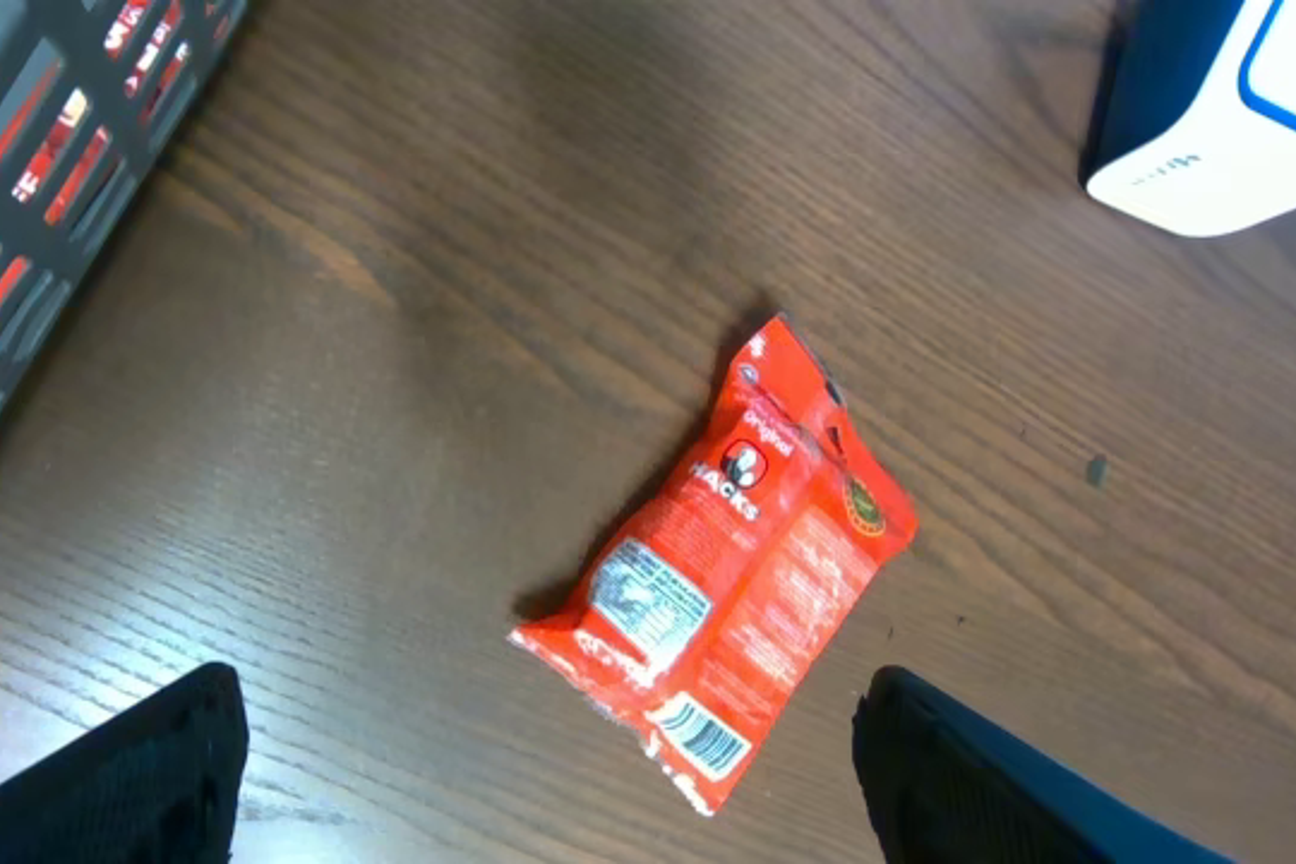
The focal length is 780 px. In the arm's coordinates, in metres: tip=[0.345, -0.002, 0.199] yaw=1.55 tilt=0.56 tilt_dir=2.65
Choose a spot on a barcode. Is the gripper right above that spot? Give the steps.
Barcode: pixel (702, 735)
Where the gripper would land: (392, 541)
Error right in the image: about 0.115 m
Error up in the image: about -0.074 m
Image right, in the arm's axes = (cos(yaw), sin(yaw)) = (cos(1.55), sin(1.55)) = (0.021, 1.000)
Image up, in the arm's axes = (-sin(yaw), cos(yaw)) = (-1.000, 0.021)
Move = error right * image right + error up * image up = 0.115 * (0.021, 1.000) + (-0.074) * (-1.000, 0.021) = (0.076, 0.113) m
Target = tip + move = (0.345, -0.002) + (0.076, 0.113) = (0.421, 0.111) m
Length of the move = sqrt(0.076^2 + 0.113^2) = 0.136 m
Lined up (within 0.02 m)? 0.136 >= 0.02, so no
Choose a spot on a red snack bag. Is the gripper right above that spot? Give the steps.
Red snack bag: pixel (697, 622)
Where the gripper would land: (392, 541)
Error right in the image: about 0.108 m
Error up in the image: about -0.029 m
Image right, in the arm's axes = (cos(yaw), sin(yaw)) = (cos(1.55), sin(1.55)) = (0.021, 1.000)
Image up, in the arm's axes = (-sin(yaw), cos(yaw)) = (-1.000, 0.021)
Move = error right * image right + error up * image up = 0.108 * (0.021, 1.000) + (-0.029) * (-1.000, 0.021) = (0.031, 0.107) m
Target = tip + move = (0.345, -0.002) + (0.031, 0.107) = (0.376, 0.105) m
Length of the move = sqrt(0.031^2 + 0.107^2) = 0.111 m
Lined up (within 0.02 m)? 0.111 >= 0.02, so no
